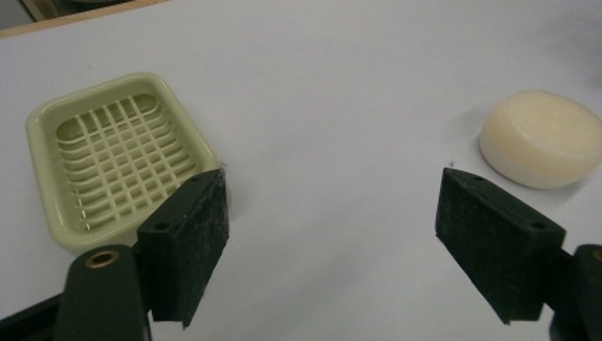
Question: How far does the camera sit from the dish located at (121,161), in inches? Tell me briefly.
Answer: Approximately 7.5 inches.

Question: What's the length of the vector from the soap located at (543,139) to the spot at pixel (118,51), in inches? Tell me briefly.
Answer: I'd say 13.7 inches.

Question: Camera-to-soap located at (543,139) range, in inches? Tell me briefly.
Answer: Approximately 7.2 inches.

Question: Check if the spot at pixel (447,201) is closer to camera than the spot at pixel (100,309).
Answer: Nope

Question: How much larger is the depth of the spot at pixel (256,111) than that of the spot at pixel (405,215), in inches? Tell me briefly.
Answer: The spot at pixel (256,111) is farther by 2.2 inches.

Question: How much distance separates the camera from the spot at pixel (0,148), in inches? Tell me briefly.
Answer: Its depth is about 8.5 inches.

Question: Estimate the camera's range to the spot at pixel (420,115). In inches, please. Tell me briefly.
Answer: Approximately 9.5 inches.

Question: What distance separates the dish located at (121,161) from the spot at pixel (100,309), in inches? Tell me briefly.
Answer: About 6.4 inches.

